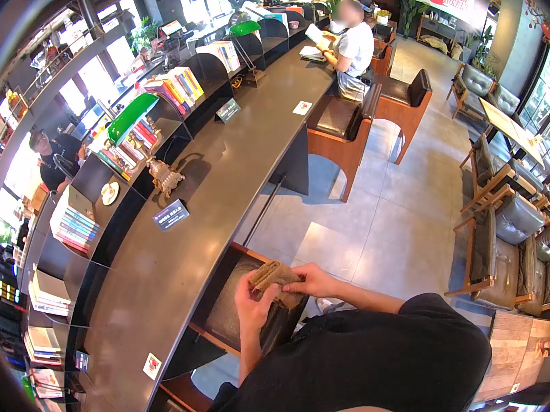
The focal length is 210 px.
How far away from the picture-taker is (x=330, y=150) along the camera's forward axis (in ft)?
4.164

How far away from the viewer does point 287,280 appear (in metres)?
0.423

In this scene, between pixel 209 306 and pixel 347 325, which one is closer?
pixel 347 325

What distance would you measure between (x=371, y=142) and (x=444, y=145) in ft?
3.653

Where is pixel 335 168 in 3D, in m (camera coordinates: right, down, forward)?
(0.535, -0.333, 1.817)

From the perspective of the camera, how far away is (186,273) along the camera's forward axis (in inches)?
29.24

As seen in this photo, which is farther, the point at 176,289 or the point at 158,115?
the point at 158,115

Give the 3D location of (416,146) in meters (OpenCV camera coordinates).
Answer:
(1.662, -0.714, 2.013)

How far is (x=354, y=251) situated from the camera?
1.532 metres

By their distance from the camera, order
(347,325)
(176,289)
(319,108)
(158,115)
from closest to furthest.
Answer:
(347,325)
(176,289)
(158,115)
(319,108)

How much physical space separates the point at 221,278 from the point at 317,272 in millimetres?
584

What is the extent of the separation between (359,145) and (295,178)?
65.0 cm

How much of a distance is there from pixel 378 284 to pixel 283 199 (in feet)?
3.411

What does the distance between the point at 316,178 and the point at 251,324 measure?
5.120 feet

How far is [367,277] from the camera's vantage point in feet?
4.611

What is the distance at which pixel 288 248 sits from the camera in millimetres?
1614

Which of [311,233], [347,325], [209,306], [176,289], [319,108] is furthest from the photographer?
[311,233]

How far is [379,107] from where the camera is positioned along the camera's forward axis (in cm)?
145.3

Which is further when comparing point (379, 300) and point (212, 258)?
point (212, 258)

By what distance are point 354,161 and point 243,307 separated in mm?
1122

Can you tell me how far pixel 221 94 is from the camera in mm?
1208

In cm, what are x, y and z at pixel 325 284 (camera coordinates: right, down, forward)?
(10.6, 16.9, 42.3)

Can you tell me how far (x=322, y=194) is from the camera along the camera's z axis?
5.909 ft
